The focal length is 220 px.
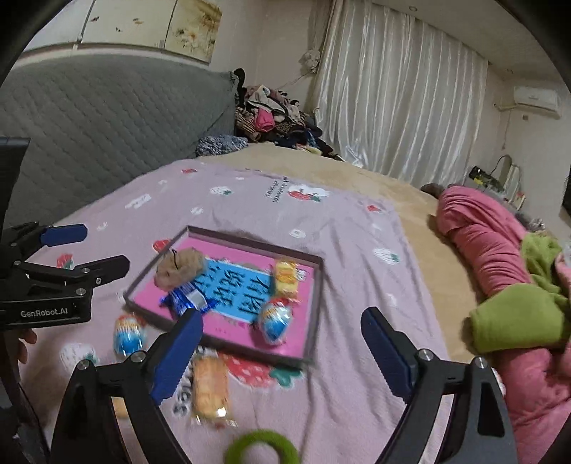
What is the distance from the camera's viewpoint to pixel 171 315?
305 mm

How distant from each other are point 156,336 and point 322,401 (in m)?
0.253

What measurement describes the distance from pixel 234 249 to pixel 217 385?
0.298 meters

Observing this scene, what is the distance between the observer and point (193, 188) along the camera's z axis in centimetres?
66.0

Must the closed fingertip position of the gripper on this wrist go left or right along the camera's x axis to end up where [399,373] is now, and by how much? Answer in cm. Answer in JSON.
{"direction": "right", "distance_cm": 4.4}

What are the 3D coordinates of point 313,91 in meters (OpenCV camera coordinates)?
(0.350, -1.854, 2.076)

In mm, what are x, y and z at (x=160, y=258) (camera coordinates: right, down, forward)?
(-237, 17, 378)

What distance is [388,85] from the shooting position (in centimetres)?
173.6

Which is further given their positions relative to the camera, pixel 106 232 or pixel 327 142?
pixel 327 142

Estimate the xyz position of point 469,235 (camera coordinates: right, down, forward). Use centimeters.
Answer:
(65.3, -4.9, 56.5)

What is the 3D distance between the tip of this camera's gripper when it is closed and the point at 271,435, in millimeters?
170

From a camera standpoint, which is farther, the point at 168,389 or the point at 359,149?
the point at 359,149

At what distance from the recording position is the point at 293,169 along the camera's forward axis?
104.1 cm

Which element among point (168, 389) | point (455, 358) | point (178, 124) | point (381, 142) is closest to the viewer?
point (168, 389)

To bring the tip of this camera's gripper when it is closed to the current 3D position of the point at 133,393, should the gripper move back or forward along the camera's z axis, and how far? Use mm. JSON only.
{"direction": "back", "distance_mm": 81}

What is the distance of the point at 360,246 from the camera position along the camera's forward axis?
53.4 cm

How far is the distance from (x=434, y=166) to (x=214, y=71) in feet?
8.783

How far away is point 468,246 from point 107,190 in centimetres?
133.7

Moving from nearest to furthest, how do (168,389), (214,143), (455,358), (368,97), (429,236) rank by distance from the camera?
(168,389) < (455,358) < (429,236) < (214,143) < (368,97)

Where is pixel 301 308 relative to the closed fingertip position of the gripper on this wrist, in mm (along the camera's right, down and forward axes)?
(30, 64, 233)

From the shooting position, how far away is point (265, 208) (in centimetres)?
61.7

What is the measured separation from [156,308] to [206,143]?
1.133 metres

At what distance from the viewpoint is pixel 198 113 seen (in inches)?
41.96

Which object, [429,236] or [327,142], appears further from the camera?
[327,142]

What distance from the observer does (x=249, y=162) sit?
1054mm

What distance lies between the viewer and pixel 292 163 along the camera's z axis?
1.152 metres

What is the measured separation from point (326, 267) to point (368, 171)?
1194 millimetres
